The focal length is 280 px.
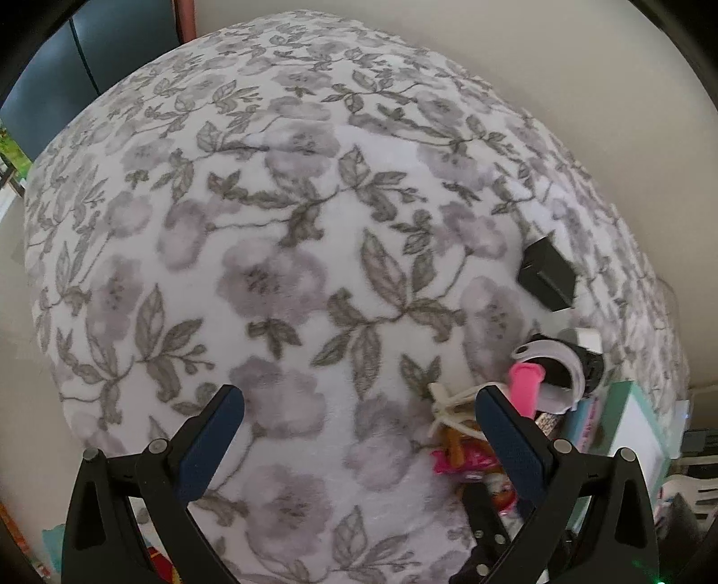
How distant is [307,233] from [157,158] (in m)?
0.19

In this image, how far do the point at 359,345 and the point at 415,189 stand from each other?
13.7 centimetres

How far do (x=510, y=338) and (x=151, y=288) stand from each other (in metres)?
0.27

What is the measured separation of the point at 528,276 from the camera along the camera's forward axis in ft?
0.63

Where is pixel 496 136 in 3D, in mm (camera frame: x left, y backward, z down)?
(-171, -261, -212)

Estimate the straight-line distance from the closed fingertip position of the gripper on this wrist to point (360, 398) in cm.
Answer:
4.0

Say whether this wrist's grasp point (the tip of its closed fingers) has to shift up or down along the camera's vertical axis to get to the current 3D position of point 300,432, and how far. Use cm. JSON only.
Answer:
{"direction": "down", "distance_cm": 4.1}

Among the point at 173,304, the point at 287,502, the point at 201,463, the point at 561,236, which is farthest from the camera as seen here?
the point at 561,236

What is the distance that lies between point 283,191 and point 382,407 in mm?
170

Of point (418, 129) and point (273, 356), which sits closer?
point (273, 356)

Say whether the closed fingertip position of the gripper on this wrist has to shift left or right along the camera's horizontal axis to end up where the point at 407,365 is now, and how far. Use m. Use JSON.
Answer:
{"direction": "right", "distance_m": 0.032}

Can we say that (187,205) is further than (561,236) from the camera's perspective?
No

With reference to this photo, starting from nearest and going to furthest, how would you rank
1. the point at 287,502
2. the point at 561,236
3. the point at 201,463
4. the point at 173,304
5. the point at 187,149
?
the point at 201,463 → the point at 287,502 → the point at 173,304 → the point at 187,149 → the point at 561,236

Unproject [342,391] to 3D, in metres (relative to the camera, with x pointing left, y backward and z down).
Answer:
(0.010, -0.165, 0.050)

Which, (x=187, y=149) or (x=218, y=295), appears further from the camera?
(x=187, y=149)

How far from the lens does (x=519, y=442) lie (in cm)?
6.9

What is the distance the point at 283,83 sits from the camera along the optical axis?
9.24 inches

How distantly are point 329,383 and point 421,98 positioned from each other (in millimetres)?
329

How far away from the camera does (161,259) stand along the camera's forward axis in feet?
0.54

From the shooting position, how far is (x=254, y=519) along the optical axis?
13.2cm

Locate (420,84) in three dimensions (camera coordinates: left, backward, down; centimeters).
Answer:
(-8.3, -26.9, -29.6)

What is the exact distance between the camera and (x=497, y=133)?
0.26 metres

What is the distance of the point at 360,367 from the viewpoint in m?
0.17

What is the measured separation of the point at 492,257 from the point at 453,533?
0.22 m

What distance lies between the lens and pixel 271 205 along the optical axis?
189mm

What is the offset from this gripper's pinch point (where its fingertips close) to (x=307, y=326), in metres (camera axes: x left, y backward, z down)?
(0.032, -0.040, -0.024)

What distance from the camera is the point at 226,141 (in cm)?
20.0
